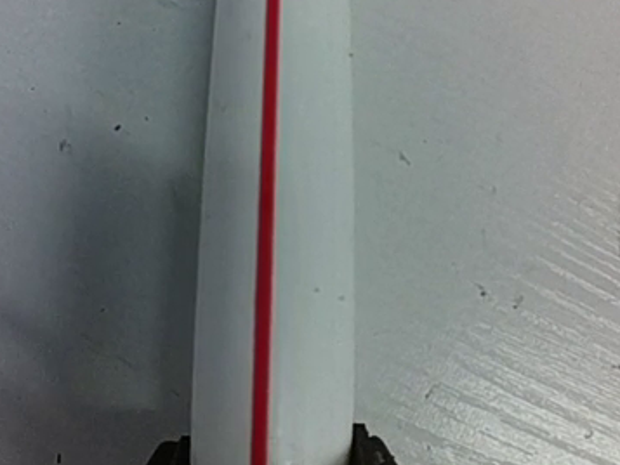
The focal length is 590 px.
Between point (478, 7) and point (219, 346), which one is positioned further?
point (478, 7)

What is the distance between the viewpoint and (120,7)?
12.9cm

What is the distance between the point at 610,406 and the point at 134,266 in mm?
99

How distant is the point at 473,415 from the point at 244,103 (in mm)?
75

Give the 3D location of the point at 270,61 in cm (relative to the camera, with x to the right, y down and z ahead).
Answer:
(-0.8, -3.4, 11.4)

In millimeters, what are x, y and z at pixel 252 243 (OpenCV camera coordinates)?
(-10, 2, 105)

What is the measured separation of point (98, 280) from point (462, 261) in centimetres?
7.2

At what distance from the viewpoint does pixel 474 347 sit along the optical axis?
109mm

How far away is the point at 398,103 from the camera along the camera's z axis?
12.0 cm

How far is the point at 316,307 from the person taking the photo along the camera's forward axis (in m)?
0.10

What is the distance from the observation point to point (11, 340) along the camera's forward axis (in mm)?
113

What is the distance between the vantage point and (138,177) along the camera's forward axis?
119 millimetres

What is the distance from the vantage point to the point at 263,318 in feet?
0.33

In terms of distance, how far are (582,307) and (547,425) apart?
2.4 centimetres

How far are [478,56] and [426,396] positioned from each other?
0.235 ft

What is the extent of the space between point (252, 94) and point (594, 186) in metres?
0.07

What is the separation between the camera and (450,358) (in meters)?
0.11

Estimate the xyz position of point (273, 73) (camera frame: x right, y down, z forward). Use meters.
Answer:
(-0.007, -0.031, 0.113)

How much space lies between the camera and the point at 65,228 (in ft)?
0.39
